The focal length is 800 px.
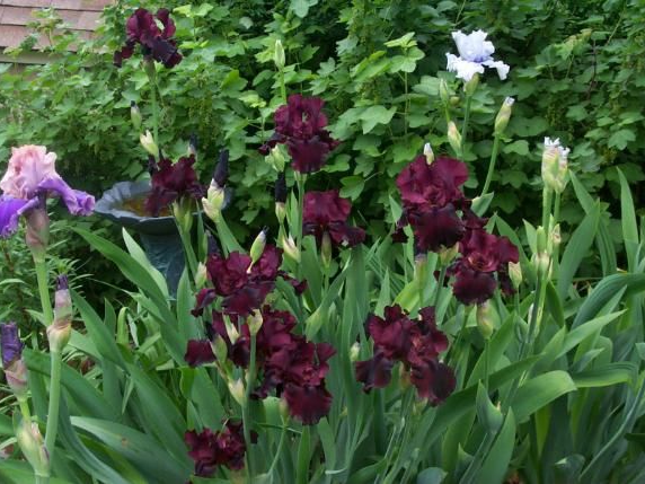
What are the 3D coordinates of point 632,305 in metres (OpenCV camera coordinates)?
(0.77, 0.16, 1.99)

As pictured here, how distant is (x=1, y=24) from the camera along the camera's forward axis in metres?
4.87

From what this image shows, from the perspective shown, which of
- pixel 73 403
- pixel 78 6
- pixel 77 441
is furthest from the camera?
pixel 78 6

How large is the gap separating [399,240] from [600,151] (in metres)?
1.80

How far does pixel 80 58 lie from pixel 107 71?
0.15 m

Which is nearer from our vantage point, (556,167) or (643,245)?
(556,167)

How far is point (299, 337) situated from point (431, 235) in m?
0.27

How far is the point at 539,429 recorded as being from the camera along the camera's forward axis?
5.78ft

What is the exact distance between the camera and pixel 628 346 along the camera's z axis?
73.9 inches

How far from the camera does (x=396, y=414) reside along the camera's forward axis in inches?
62.6

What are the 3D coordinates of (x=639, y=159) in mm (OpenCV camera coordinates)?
(1269, -329, 3189)

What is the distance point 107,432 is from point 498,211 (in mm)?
2091

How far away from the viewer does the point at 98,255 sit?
3.46 meters

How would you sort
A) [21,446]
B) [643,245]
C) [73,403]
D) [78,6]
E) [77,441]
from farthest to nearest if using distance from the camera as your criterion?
[78,6] > [643,245] > [73,403] > [77,441] > [21,446]

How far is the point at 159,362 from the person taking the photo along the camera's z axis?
1.92 meters

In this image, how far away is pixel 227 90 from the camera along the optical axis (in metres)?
3.31

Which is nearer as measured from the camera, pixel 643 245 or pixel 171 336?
pixel 171 336

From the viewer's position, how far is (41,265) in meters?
1.16

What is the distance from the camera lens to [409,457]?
59.6 inches

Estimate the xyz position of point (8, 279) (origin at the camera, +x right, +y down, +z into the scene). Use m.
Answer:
(-1.02, 0.12, 2.62)

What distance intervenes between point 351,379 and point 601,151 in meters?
1.91

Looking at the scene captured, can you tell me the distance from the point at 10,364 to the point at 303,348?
0.44 metres

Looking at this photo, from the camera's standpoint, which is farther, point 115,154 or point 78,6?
point 78,6
